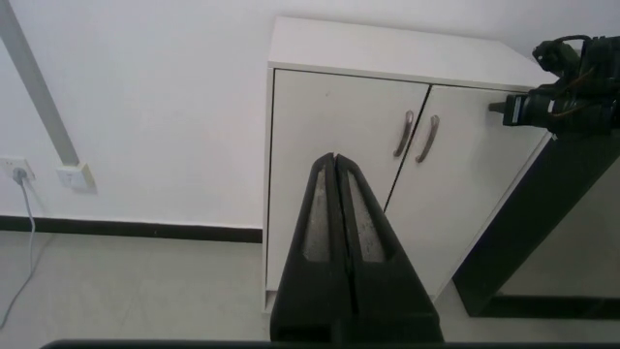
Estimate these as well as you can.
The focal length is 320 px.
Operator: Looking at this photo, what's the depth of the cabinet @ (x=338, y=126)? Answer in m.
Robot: 0.506 metres.
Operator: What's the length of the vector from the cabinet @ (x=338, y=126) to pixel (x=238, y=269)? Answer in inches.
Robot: 26.9 inches.
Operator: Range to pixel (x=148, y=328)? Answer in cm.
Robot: 85.1 centimetres.
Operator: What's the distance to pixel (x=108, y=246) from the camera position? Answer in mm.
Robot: 1015 millimetres.
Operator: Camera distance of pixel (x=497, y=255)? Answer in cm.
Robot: 85.3 centimetres.
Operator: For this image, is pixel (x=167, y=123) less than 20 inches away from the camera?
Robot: Nope.
